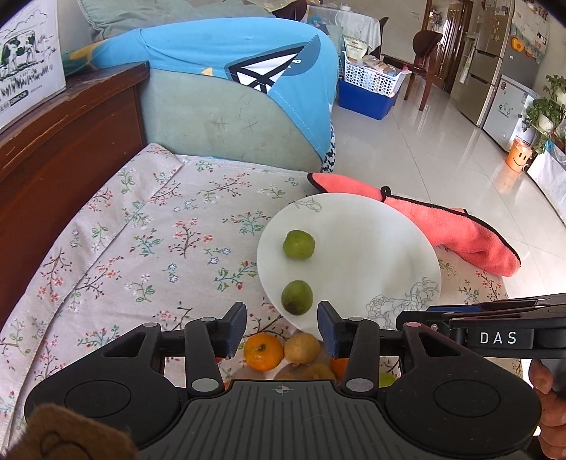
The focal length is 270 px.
**Is the breadth of the green fruit @ (297, 293) smaller than 1 centimetre?
1. Yes
2. No**
2.

**What's the straight distance from the flowery cloth @ (189, 224) over to the wooden headboard @ (85, 122)?
1. 2.5 centimetres
2. 5.0 centimetres
3. 10.1 centimetres
4. 20.1 centimetres**
4.

**Between the green fruit @ (297, 293) and the white plate, what's closest to the camera?
1. the white plate
2. the green fruit**
2.

**Any idea how far the green fruit @ (297, 293) is from the white plate @ (372, 264)?
1. 10.1 centimetres
2. 5.1 centimetres**
1.

